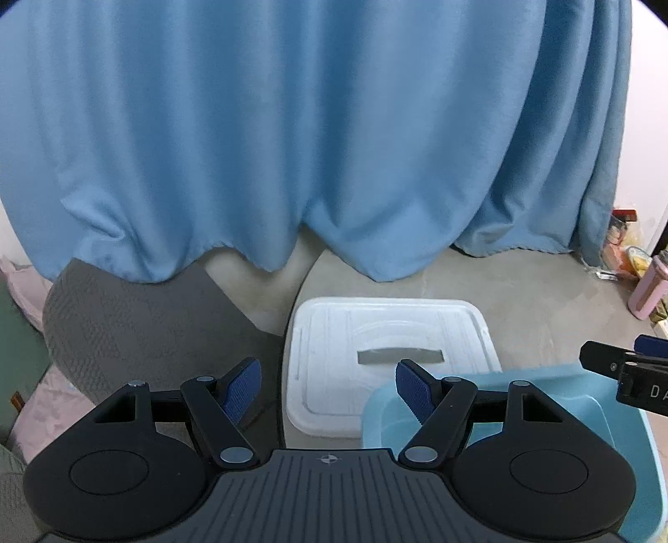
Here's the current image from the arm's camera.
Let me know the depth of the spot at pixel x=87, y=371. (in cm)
Around 38.2 cm.
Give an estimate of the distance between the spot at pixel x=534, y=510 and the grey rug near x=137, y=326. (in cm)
Around 61.6 cm.
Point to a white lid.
x=388, y=359
